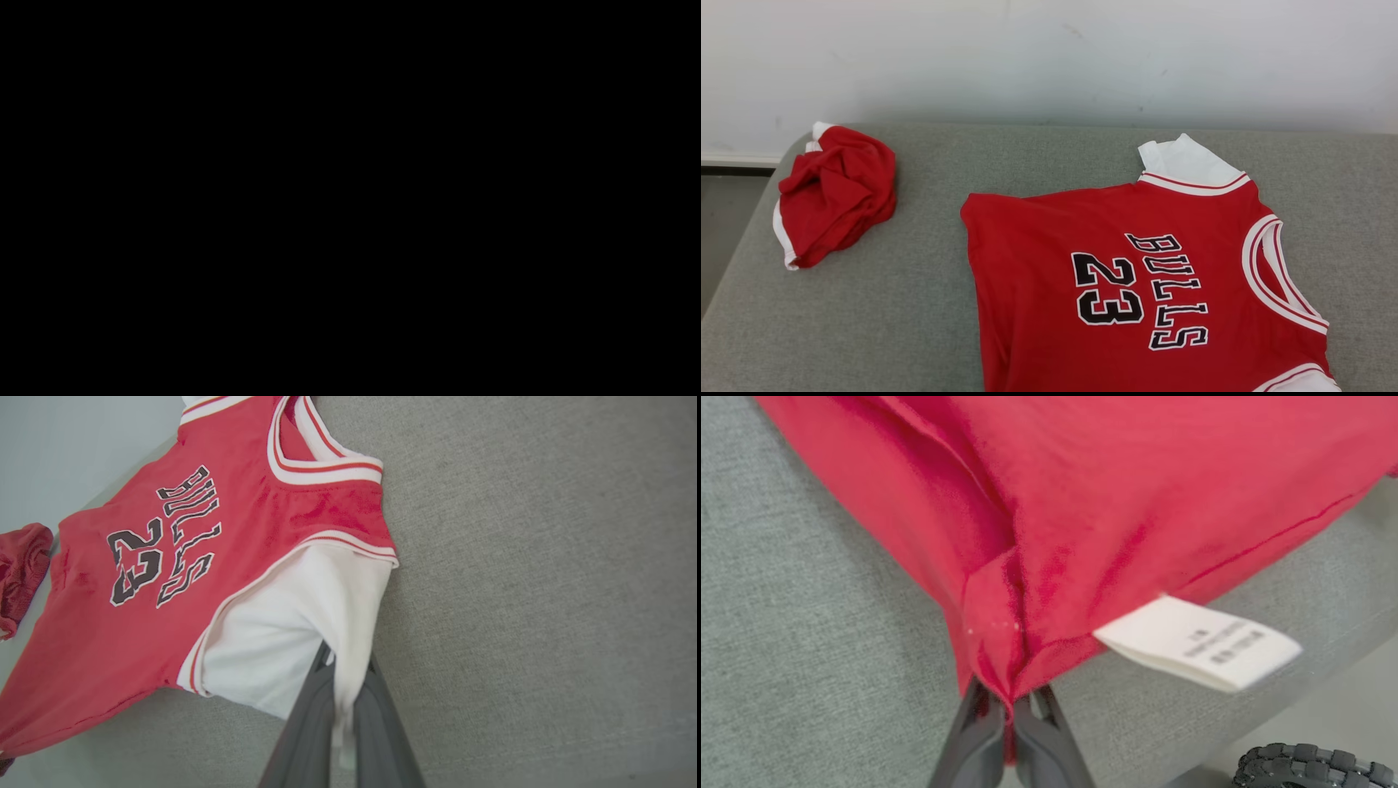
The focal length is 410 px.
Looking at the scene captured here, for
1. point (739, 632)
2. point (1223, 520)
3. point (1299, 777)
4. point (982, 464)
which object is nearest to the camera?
point (739, 632)

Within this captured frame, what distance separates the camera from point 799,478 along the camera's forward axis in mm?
128

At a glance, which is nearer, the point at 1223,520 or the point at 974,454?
the point at 974,454

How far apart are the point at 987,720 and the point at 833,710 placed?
6.2cm

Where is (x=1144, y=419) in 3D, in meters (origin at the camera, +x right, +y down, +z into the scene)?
(0.040, -0.074, 0.185)

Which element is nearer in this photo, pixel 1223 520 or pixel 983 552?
pixel 983 552

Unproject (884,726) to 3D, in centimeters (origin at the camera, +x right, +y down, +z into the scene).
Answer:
(-4.9, 4.0, 11.7)

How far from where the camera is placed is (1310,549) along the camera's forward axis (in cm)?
23.8

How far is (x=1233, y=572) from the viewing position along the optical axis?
16.1cm

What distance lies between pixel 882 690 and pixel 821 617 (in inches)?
1.14

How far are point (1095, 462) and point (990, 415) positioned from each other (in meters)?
0.04

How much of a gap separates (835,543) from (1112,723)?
12.0cm

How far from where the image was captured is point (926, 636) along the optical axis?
0.428ft

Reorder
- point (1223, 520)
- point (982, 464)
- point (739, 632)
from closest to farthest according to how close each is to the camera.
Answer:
1. point (739, 632)
2. point (982, 464)
3. point (1223, 520)

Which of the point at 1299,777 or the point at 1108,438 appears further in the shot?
the point at 1299,777

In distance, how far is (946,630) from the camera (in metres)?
0.13

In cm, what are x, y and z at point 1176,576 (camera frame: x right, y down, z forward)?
(4.2, -0.5, 14.6)

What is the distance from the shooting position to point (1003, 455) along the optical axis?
0.14 m

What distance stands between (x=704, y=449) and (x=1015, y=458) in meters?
0.10

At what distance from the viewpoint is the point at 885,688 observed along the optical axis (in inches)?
4.74

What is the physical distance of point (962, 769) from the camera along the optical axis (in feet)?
0.22

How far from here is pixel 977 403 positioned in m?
0.14
